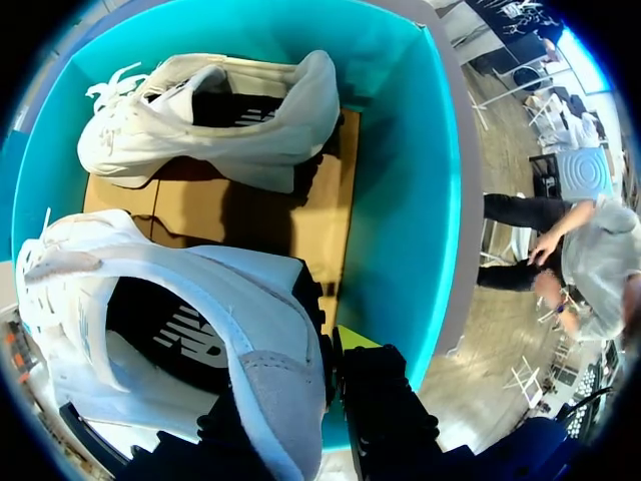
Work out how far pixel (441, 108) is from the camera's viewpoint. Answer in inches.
Approximately 3.3 in.
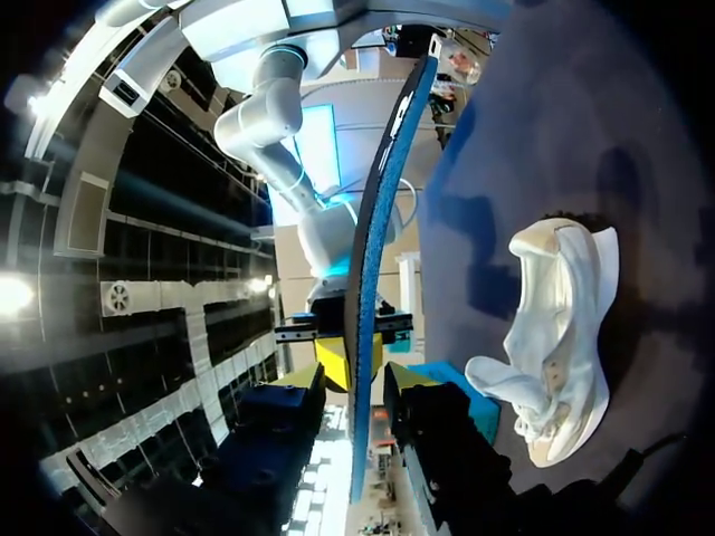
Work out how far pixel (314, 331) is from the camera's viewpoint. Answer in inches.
Approximately 8.6 in.
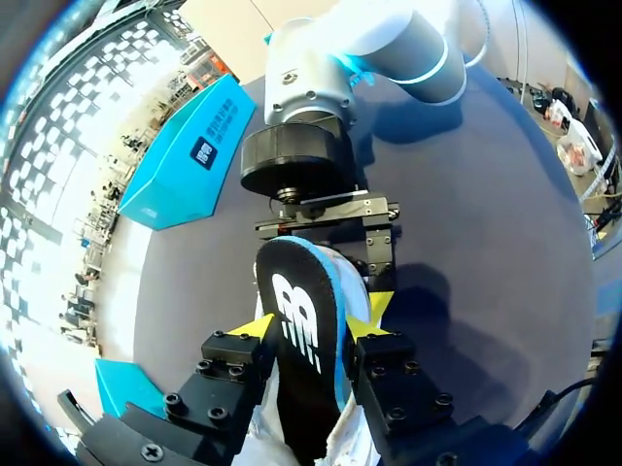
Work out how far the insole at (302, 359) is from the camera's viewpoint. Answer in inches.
Approximately 3.8 in.
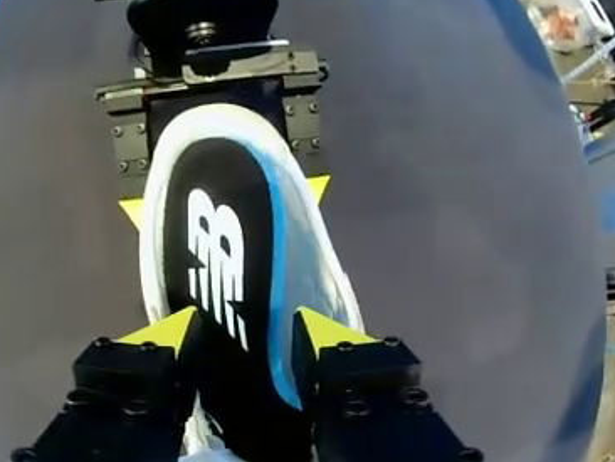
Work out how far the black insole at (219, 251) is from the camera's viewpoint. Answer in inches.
Approximately 4.5 in.
